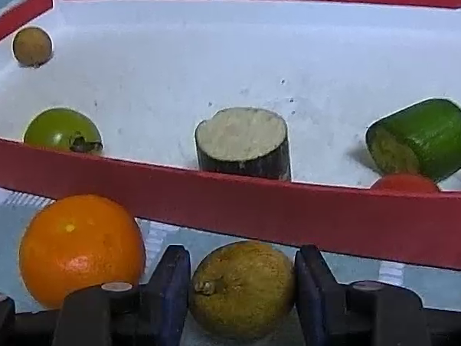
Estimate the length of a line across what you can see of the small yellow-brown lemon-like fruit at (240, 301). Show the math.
Real span ≈ 2.7 cm
Edges: (235, 341), (250, 241)
Span in pixels = √((250 − 235)² + (341 − 241)²) = 101 px
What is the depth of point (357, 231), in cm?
18.3
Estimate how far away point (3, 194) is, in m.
0.25
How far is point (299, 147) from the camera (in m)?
0.25
